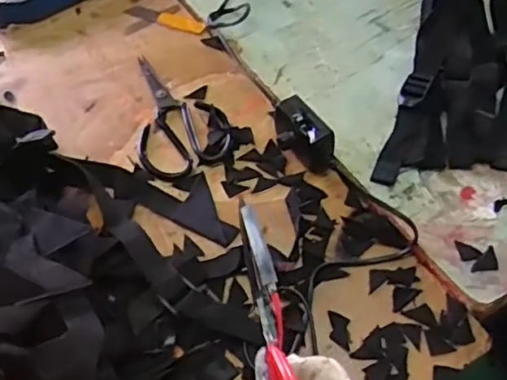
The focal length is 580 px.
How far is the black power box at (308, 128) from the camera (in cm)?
58.9
